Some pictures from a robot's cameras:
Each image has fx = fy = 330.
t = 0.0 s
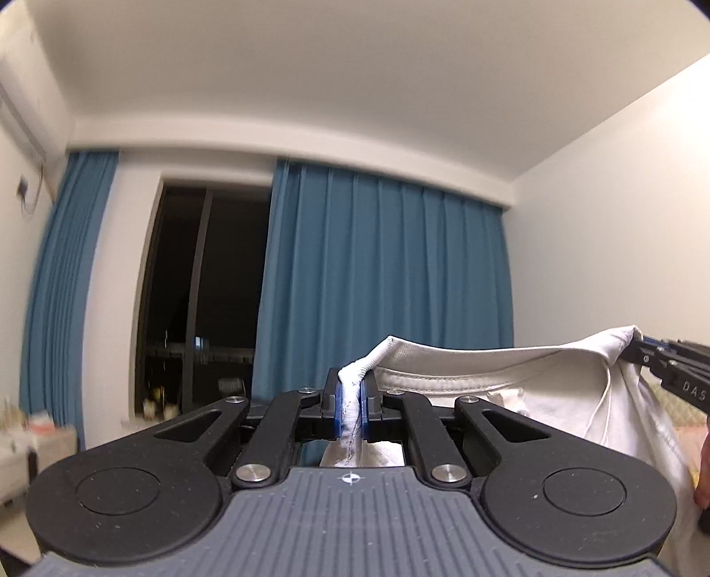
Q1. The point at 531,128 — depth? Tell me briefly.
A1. About 1.65 m.

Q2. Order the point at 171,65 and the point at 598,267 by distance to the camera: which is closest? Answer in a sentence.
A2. That's the point at 171,65.

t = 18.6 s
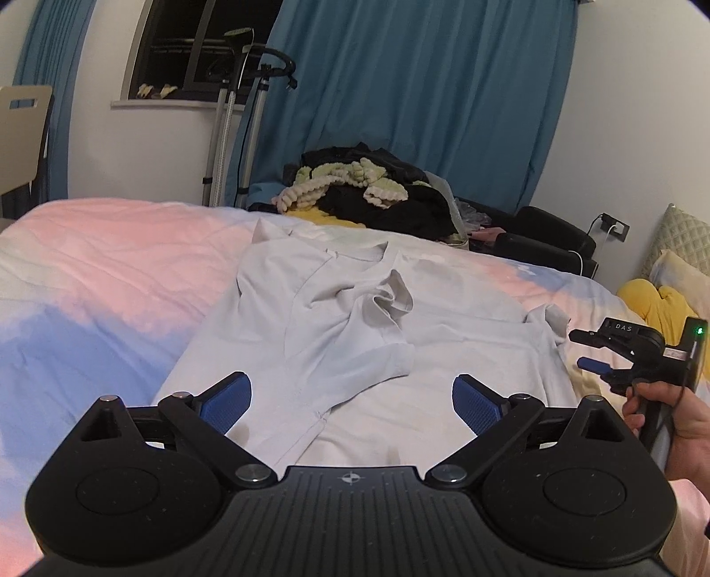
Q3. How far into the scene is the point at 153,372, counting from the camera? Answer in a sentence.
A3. The point at 153,372 sits about 0.22 m away.

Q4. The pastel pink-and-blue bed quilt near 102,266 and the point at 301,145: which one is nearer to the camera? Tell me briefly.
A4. the pastel pink-and-blue bed quilt near 102,266

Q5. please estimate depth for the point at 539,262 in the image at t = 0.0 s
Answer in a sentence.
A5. I'd estimate 1.93 m.

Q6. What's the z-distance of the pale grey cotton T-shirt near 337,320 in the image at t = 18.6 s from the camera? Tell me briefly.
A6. Close to 0.35 m.

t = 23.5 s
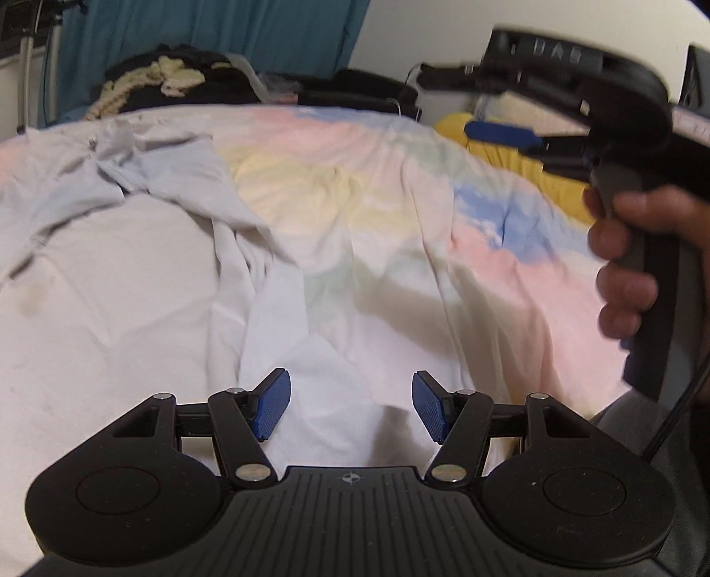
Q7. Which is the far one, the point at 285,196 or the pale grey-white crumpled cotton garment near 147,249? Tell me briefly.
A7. The point at 285,196, I'd say.

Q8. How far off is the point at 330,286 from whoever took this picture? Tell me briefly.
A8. Somewhere near 0.25 m.

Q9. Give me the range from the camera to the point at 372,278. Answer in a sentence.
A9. I'd say 0.28 m.

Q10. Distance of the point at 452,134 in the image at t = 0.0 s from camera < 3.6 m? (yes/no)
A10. yes

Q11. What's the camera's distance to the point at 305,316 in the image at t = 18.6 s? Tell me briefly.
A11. About 0.34 m.

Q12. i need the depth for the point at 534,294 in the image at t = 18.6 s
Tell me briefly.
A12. Approximately 0.60 m.

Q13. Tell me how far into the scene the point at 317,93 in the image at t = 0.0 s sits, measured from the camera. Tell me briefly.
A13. Roughly 1.56 m from the viewpoint.

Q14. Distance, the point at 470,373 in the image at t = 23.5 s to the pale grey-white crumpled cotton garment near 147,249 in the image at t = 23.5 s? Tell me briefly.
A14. Looks like 0.27 m.

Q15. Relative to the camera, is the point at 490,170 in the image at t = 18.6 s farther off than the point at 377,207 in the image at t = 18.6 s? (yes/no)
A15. yes

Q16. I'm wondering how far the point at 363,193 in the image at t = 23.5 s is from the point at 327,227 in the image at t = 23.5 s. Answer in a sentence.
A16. They're about 0.12 m apart.

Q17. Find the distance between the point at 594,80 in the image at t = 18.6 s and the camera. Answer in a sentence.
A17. The depth is 1.20 m.

